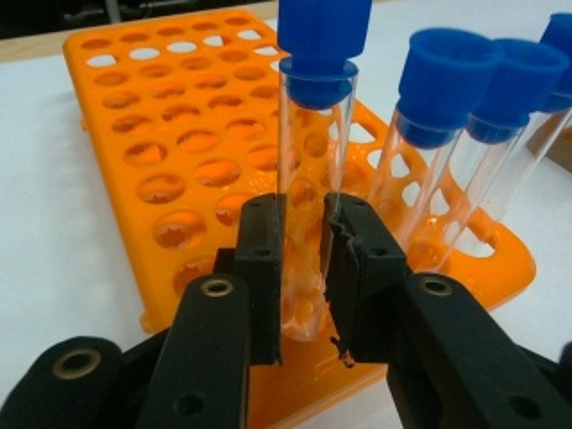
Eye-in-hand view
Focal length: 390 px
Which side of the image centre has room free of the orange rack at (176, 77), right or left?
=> right
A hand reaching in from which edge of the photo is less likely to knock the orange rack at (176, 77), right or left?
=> right
